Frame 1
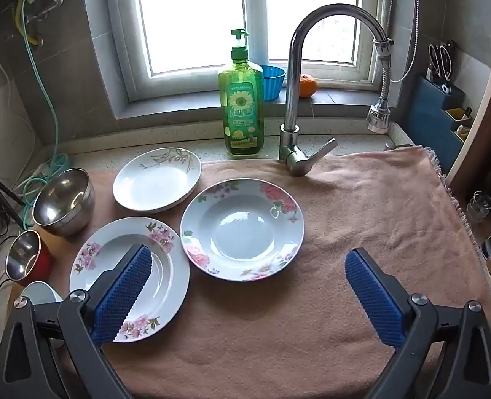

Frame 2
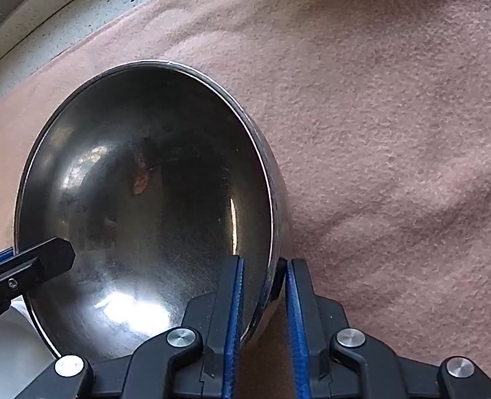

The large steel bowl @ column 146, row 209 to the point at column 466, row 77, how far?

7.0 inches

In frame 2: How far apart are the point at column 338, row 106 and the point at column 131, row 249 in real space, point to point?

5.2 inches

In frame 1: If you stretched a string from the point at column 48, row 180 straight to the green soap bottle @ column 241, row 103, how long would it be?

22.2 inches

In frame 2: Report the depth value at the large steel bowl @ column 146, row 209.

7.3 inches

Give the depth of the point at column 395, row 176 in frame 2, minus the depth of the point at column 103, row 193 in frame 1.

-10.7 inches

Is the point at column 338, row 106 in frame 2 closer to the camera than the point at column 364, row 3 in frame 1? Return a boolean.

true

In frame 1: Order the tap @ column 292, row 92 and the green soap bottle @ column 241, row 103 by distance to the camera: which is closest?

the tap

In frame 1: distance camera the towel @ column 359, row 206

15.1 inches

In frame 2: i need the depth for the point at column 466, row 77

5.9 inches

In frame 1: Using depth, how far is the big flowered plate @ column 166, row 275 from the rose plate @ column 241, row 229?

5.3 inches

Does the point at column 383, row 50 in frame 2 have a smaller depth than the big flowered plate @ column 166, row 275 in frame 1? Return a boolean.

true

